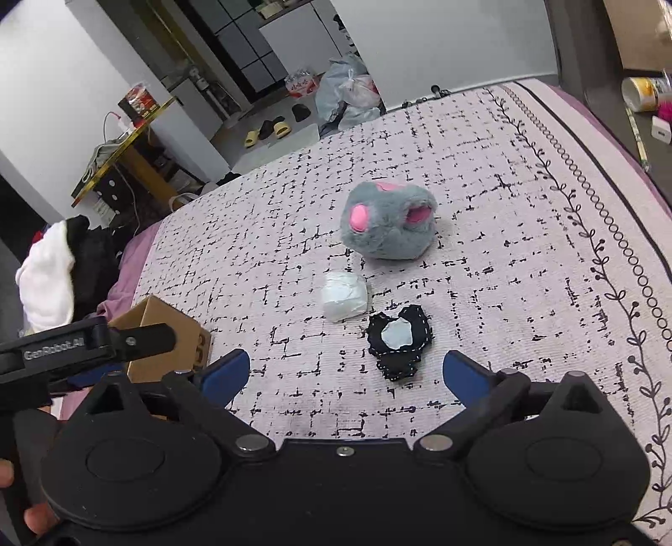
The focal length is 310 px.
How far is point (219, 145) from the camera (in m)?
2.46
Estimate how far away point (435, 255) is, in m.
0.30
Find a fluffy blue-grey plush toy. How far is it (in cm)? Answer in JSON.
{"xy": [386, 220], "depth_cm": 26.1}
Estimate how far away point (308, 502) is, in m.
0.04
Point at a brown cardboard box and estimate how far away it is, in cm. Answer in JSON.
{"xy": [192, 347], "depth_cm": 32.0}
